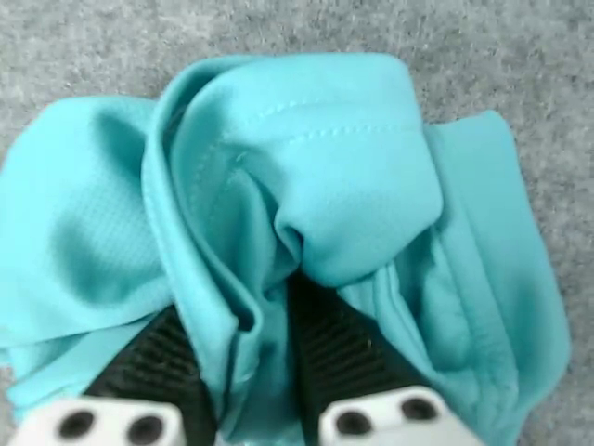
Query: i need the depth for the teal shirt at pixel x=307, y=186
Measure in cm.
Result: Roughly 10.6 cm.
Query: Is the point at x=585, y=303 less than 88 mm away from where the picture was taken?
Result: No.
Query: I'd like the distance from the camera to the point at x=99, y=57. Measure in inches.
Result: Roughly 5.4 in.
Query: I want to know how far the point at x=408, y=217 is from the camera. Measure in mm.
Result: Roughly 108 mm.
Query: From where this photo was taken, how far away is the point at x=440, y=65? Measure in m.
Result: Roughly 0.137 m.
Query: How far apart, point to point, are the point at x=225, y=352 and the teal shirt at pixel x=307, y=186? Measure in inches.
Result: Roughly 1.7 in.
